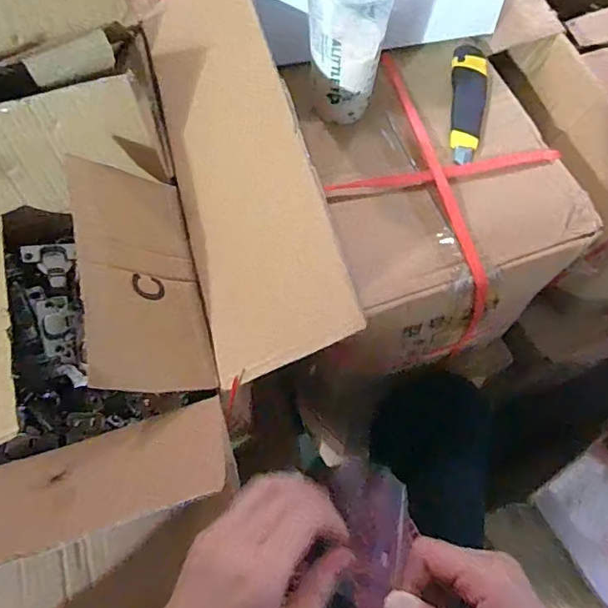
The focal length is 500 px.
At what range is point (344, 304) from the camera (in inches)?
15.35

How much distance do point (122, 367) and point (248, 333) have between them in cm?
10.5

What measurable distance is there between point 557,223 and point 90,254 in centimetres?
44.3

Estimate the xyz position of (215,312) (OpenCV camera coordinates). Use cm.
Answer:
(-8.1, 0.8, 45.7)

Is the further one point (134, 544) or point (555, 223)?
point (555, 223)

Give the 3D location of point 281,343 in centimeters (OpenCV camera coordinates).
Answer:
(-1.9, 3.2, 41.3)

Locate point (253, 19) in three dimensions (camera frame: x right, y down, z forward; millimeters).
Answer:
(-49, -277, 487)

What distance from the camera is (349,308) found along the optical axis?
1.271ft

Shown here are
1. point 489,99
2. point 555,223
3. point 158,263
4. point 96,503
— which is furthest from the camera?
point 489,99

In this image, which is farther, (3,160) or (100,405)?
(100,405)

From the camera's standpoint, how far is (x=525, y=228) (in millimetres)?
511

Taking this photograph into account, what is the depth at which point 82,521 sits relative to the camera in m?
0.366

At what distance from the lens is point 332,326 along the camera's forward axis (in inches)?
15.40

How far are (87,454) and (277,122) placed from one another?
0.328 m

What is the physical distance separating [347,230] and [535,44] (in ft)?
1.205

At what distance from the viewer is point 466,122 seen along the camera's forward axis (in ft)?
1.833

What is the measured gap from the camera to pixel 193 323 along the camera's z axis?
0.455 metres

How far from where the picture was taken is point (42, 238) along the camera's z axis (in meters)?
0.514

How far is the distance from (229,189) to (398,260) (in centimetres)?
17.6

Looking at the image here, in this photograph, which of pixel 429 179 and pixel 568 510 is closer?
pixel 429 179

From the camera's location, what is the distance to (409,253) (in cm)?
49.7

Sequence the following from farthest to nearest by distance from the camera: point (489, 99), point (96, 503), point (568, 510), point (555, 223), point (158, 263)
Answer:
point (568, 510), point (489, 99), point (555, 223), point (158, 263), point (96, 503)

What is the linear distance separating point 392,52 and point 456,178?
19.4 centimetres
